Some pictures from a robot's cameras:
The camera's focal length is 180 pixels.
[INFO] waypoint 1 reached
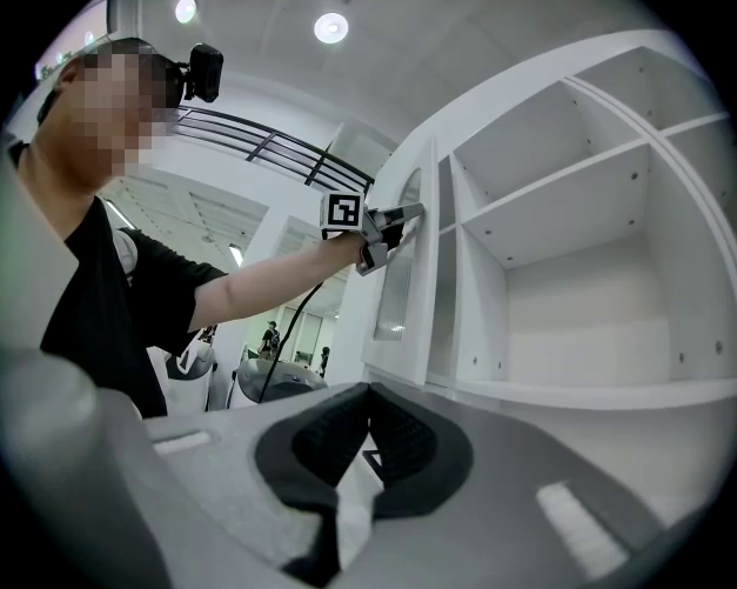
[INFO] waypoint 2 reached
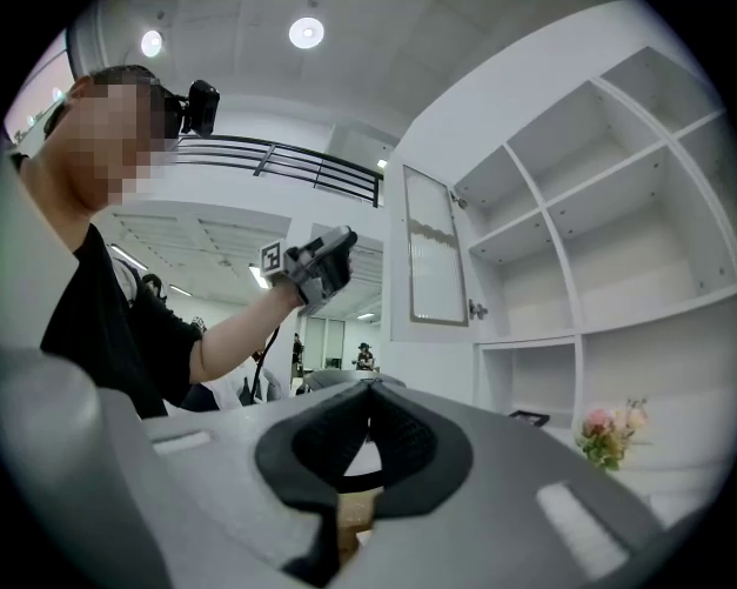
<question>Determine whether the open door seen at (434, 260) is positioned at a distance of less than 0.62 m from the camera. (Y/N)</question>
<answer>Y</answer>
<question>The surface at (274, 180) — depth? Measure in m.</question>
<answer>1.59</answer>
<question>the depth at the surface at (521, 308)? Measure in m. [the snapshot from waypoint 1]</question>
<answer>0.38</answer>
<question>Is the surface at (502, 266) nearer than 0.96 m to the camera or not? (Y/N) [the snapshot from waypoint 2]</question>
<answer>Y</answer>
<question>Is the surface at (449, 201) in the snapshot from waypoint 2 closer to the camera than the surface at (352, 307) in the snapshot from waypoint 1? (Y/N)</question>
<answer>Y</answer>
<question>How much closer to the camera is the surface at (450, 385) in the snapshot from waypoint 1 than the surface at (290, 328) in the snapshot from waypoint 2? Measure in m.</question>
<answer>1.12</answer>
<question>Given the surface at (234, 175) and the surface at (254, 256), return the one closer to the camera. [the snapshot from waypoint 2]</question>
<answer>surface at (234, 175)</answer>
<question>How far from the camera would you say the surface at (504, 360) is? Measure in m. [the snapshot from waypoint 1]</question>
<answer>0.36</answer>
